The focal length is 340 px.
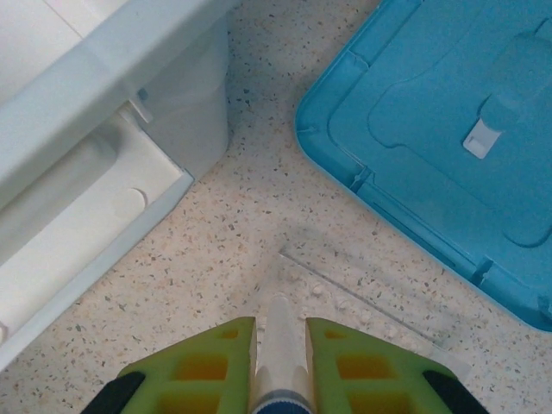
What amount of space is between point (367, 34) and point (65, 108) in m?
0.252

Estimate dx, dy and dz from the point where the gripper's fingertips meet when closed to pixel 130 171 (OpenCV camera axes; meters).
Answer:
(-0.046, -0.047, 0.010)

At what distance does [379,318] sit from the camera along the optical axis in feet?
0.762

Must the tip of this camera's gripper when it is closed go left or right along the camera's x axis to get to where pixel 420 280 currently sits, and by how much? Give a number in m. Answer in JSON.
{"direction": "right", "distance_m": 0.100}

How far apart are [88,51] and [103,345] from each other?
0.211 metres

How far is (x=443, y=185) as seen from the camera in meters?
0.244

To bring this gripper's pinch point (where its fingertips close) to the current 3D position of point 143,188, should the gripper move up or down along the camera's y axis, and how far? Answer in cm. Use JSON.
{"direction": "up", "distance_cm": 4.1}

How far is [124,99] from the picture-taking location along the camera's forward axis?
0.081 m

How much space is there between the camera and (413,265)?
0.240 m

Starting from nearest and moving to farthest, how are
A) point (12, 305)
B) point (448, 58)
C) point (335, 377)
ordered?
point (335, 377) → point (12, 305) → point (448, 58)

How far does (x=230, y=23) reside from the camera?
269 mm

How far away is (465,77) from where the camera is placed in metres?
0.259

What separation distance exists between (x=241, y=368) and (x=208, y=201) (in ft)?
0.618

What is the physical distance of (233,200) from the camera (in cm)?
24.4

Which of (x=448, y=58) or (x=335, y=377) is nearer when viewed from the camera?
(x=335, y=377)

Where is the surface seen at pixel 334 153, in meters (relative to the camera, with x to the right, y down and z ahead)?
(0.042, -0.042, 0.247)

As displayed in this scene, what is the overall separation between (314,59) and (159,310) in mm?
220

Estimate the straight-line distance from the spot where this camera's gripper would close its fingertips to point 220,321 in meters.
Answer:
0.148

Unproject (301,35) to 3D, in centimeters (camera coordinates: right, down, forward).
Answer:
(1.9, -14.0, 26.9)

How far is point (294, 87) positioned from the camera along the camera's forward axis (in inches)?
10.26

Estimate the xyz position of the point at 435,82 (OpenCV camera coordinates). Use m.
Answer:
(0.122, -0.099, 0.258)

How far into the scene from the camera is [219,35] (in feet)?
0.378

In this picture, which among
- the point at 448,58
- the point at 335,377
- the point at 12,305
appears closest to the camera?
the point at 335,377

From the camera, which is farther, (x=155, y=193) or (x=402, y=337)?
(x=402, y=337)

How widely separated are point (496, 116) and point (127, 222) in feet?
0.891

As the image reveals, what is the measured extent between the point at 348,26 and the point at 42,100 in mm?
259

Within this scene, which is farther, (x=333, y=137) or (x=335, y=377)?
(x=333, y=137)
